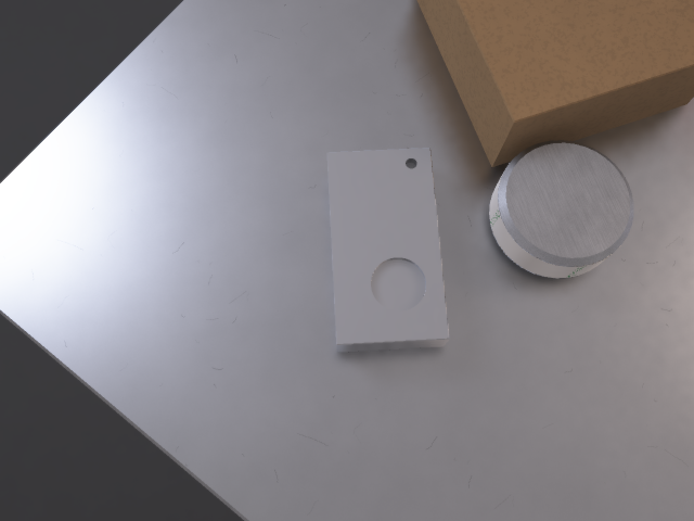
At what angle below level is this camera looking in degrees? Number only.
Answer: 73
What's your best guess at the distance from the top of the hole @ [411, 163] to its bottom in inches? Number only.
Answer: 0.2
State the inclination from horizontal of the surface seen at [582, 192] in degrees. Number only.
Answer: 0
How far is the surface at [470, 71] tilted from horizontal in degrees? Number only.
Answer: 90
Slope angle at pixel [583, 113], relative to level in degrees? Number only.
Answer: 90
